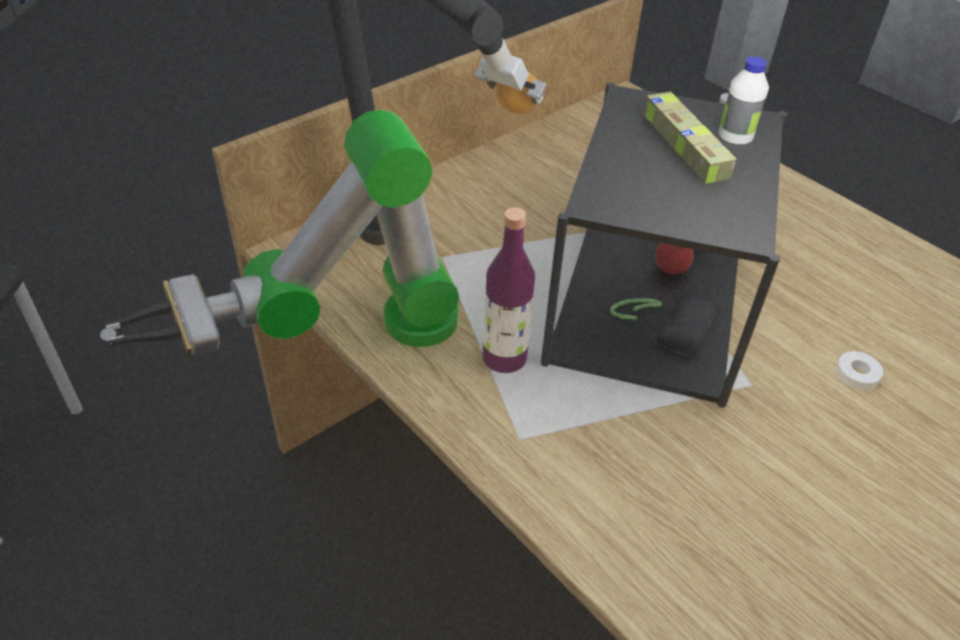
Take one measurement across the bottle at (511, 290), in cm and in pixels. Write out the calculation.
Real size ≈ 7.3 cm
Endpoints: (485, 289), (533, 291)
Apparent size = sqrt((533 - 485)^2 + (291 - 289)^2) = 48 px
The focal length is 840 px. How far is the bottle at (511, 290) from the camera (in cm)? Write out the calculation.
Distance = focal length * real size / apparent size = 840 * 7.3 / 48 = 127.8 cm
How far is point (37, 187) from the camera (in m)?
2.77
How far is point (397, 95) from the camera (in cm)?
163.8
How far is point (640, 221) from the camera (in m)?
1.19
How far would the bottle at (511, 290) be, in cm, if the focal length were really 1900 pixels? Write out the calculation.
Distance = focal length * real size / apparent size = 1900 * 7.3 / 48 = 289.0 cm
